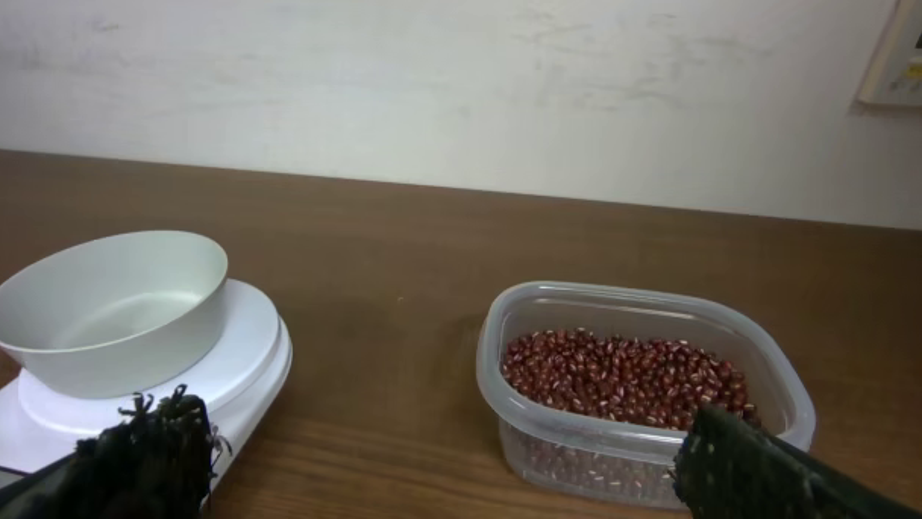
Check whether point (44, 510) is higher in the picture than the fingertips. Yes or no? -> No.
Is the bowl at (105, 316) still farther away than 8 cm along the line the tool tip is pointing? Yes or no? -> yes
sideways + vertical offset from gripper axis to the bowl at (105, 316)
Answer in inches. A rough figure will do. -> It's 9 in to the left and 4 in down in the gripper's frame.
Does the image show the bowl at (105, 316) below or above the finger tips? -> In the image, the bowl at (105, 316) is above the finger tips.
